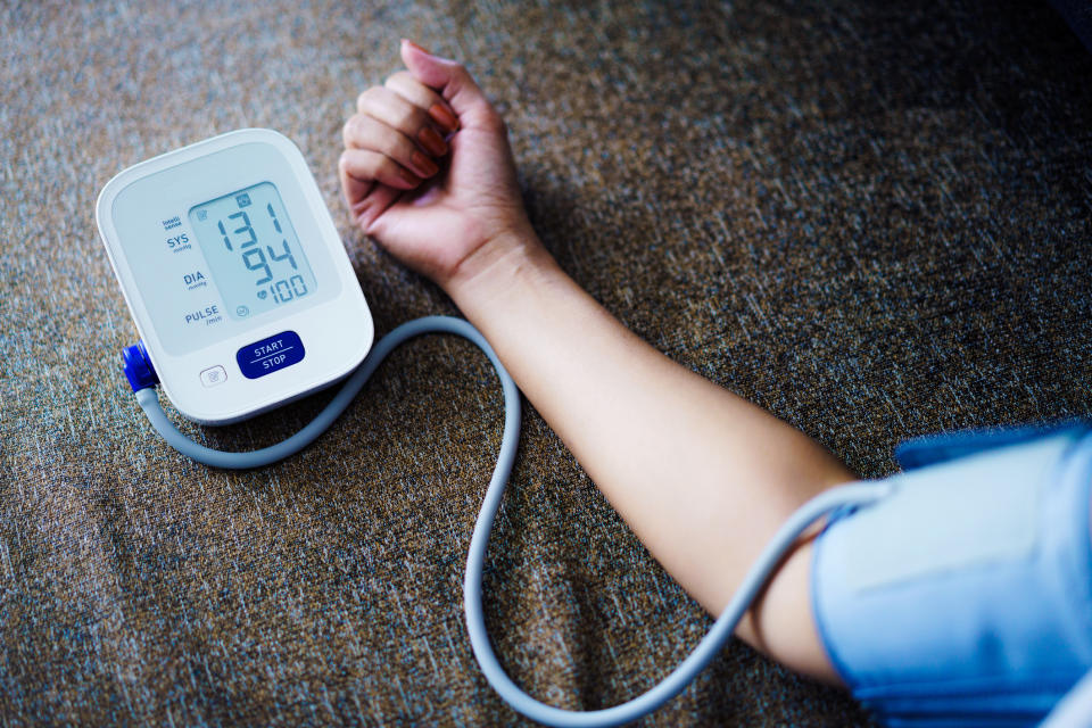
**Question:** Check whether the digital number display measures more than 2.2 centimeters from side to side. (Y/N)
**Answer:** Y

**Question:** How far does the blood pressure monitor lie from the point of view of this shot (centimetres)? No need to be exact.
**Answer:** 52 centimeters

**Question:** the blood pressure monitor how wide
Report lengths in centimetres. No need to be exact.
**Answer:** 11 centimeters

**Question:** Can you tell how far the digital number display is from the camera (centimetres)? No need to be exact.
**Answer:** 52 centimeters

